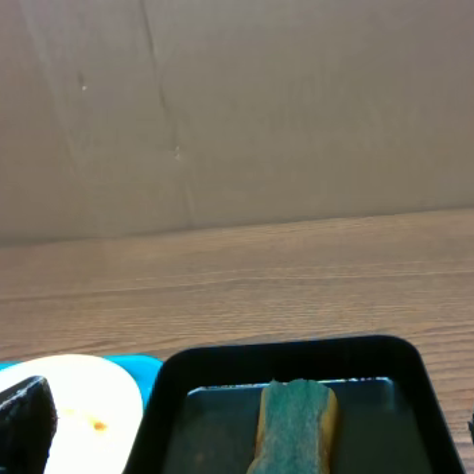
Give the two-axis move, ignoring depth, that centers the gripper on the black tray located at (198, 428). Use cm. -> left by 4.7, down by 18.4
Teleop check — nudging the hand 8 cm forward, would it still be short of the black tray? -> Yes.
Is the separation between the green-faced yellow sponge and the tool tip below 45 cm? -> Yes.
